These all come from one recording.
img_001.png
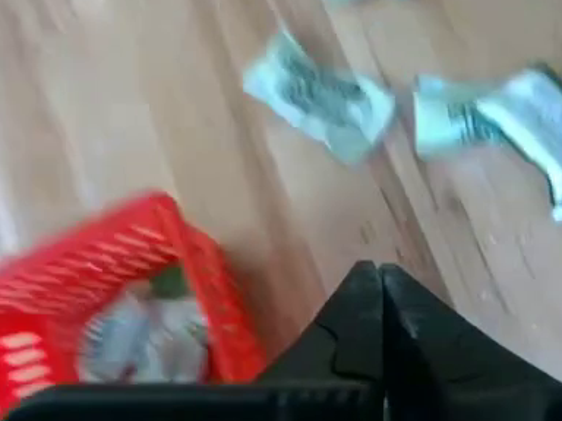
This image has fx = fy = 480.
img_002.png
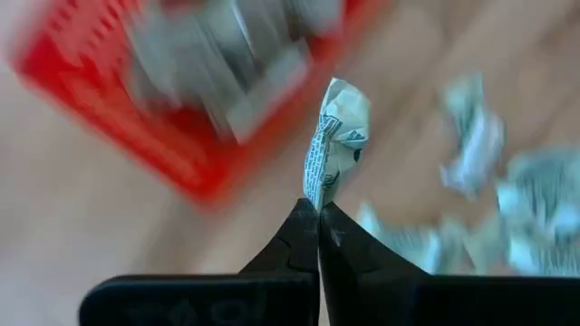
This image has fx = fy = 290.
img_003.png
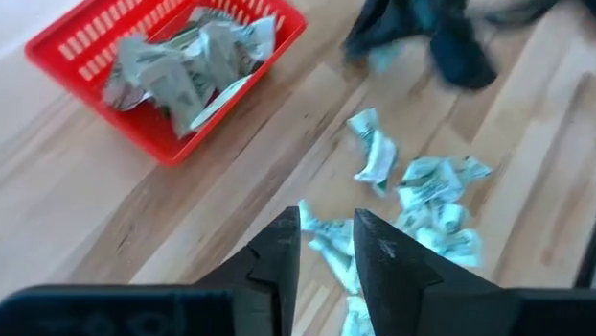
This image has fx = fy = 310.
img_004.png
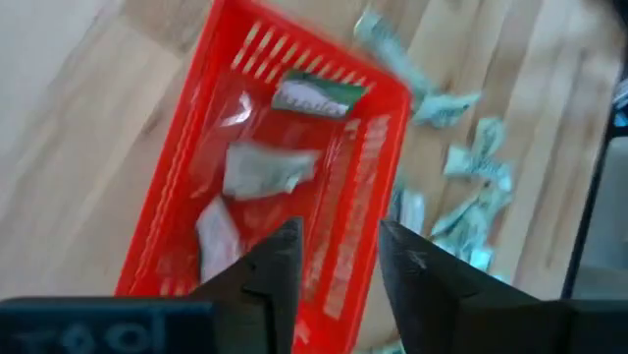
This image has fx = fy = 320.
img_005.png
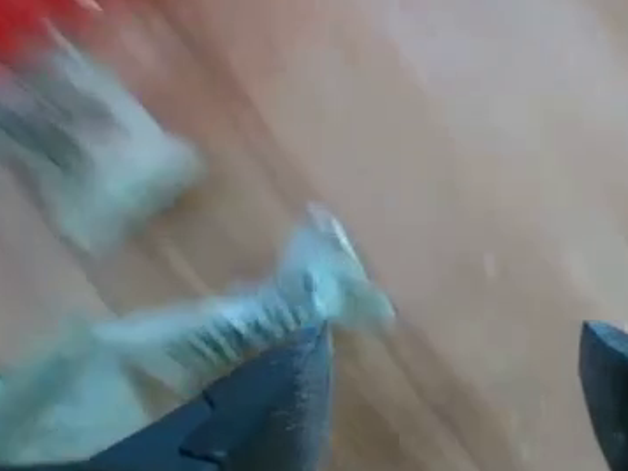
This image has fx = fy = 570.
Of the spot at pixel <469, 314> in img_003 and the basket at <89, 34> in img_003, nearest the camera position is the spot at pixel <469, 314> in img_003.
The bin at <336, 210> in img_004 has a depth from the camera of 20.6 centimetres.
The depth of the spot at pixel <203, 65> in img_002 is 16.4 centimetres.
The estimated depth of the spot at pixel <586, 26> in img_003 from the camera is 42.0 centimetres.
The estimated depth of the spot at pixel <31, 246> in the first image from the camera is 22.8 centimetres.
